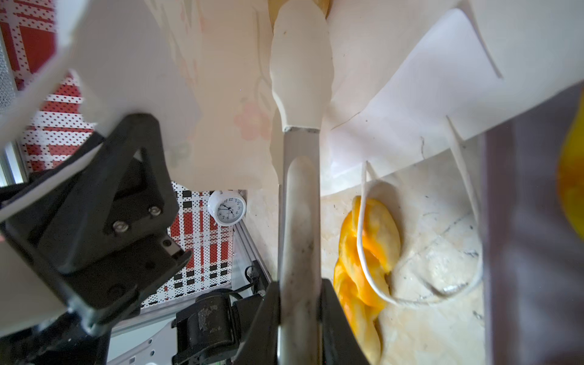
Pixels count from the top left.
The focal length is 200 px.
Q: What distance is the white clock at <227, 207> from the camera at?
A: Looks like 0.500 meters.
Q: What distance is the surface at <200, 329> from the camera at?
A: Looks like 0.302 meters.
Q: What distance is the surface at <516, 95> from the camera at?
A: Looks like 0.095 meters.
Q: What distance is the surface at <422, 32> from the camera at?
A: Looks like 0.133 meters.
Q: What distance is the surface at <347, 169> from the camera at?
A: Looks like 0.202 meters.
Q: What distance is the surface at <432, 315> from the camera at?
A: Looks like 0.139 meters.
